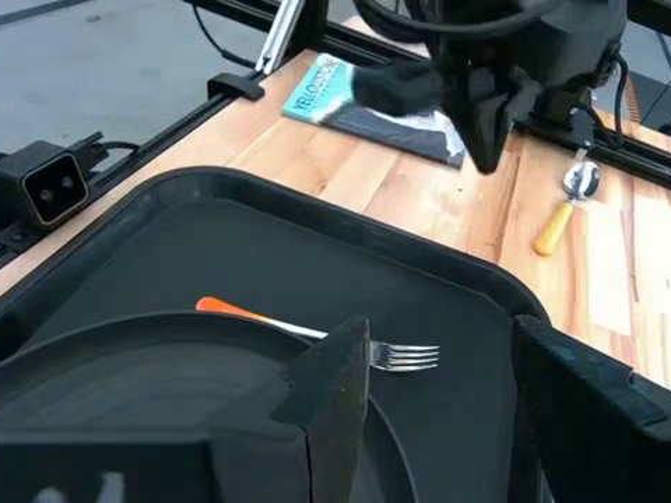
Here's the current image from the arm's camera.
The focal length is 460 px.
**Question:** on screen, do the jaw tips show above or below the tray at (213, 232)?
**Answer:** below

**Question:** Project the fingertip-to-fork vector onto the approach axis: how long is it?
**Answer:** 18.7 cm

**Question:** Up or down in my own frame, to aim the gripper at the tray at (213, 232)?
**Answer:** down

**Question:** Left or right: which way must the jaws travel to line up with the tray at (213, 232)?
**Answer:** left

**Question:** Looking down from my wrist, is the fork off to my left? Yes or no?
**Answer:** yes

